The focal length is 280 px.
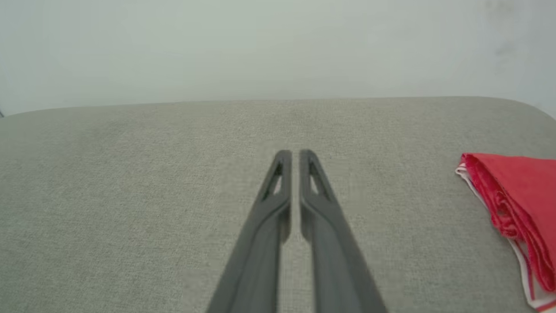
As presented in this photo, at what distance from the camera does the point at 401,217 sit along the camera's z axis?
26.4 cm

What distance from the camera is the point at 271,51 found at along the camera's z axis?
2.061 feet

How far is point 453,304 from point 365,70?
1.704ft

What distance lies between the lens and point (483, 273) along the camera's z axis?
21.7 centimetres

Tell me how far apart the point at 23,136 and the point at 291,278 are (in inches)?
21.58

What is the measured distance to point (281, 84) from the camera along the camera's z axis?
0.673 metres

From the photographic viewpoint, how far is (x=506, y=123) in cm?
37.7

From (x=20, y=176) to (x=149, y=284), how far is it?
0.960ft

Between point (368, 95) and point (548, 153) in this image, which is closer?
point (548, 153)

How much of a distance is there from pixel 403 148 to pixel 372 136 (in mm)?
44

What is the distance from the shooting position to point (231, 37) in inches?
24.51

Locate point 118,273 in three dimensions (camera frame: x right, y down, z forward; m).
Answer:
(-0.141, 0.104, 0.258)

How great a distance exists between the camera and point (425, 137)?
35.9 cm

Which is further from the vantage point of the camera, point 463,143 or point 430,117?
point 430,117

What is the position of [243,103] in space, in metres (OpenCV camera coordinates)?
(-0.062, -0.097, 0.509)

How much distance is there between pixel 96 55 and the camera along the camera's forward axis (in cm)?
71.0

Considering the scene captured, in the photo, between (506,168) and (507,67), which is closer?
(506,168)

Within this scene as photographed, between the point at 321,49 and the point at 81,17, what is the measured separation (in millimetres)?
567

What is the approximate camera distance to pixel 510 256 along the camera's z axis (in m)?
0.224

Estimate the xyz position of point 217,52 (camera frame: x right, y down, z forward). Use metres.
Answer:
(-0.141, -0.242, 0.649)

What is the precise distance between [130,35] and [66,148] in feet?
1.152

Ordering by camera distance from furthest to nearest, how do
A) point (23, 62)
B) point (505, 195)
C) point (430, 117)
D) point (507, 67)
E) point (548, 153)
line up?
1. point (23, 62)
2. point (507, 67)
3. point (430, 117)
4. point (548, 153)
5. point (505, 195)

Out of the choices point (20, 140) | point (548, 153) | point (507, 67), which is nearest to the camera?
point (548, 153)
